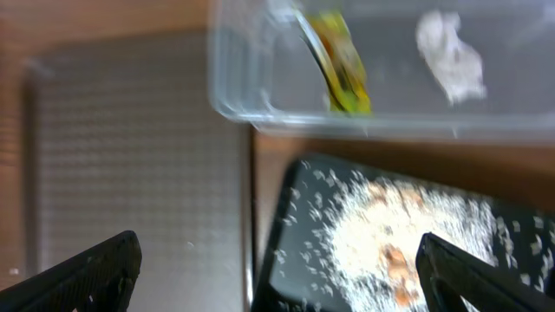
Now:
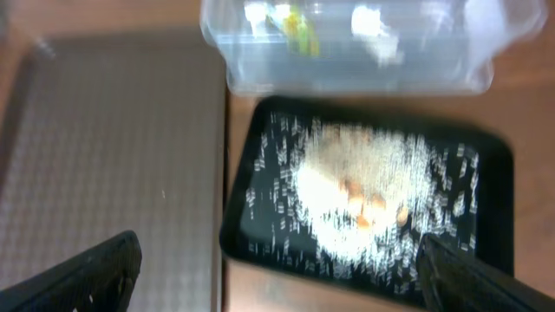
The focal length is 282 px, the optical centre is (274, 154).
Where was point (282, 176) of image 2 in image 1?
[315, 235]
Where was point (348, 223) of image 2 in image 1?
[385, 293]
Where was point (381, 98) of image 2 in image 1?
[444, 143]
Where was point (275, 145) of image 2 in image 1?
[307, 199]
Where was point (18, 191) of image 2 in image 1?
[55, 228]
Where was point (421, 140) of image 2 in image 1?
[485, 205]
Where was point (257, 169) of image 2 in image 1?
[289, 224]
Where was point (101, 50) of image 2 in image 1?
[105, 66]
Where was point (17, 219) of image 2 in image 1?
[60, 255]
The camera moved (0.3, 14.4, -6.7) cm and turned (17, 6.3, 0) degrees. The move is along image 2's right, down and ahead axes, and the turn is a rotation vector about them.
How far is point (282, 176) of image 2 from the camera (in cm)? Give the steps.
Match in image 1: (315, 235)
Lens distortion: small
Without the rotation = (315, 235) rotated by (-17, -6.3, 0) degrees = (287, 336)
Parallax in y = 336 - 176 = 160 px
Pixels from centre = 336 - 154 = 182 px
Depth = (focal length * move down - pixels from centre * move ahead) / parallax = (282 * 14.4 - 182 * (-6.7)) / 160 = (4060.8 - (-1219.4)) / 160 = 5280.2 / 160 = 33.0 cm
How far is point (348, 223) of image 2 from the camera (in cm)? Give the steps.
Match in image 1: (385, 293)
Lens distortion: small
Without the rotation = (385, 293) rotated by (-17, -6.3, 0) degrees = (371, 410)
Parallax in y = 410 - 223 = 187 px
Pixels from centre = 410 - 154 = 256 px
Depth = (focal length * move down - pixels from centre * move ahead) / parallax = (282 * 14.4 - 256 * (-6.7)) / 187 = (4060.8 - (-1715.2)) / 187 = 5776 / 187 = 30.9 cm
